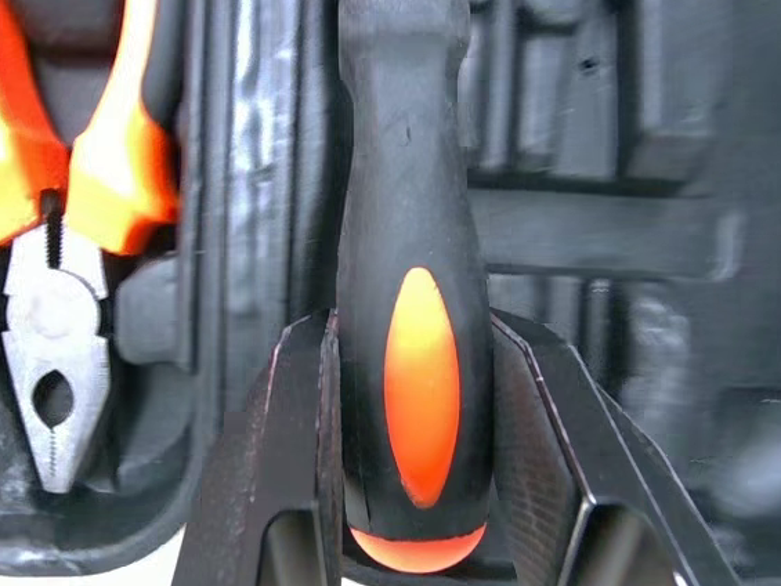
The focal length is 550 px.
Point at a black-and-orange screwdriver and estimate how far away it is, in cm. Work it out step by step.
Position in the image: (407, 246)
Endpoints: (336, 280), (483, 271)
Apparent size = √((483 - 336)² + (280 - 271)²) = 147 px
Actual size ≈ 2.3 cm
Depth = focal length · actual size / apparent size = 550 · 2.3 / 147 = 8.6 cm
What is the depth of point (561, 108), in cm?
11.1
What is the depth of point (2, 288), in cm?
11.1
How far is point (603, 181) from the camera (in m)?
0.12
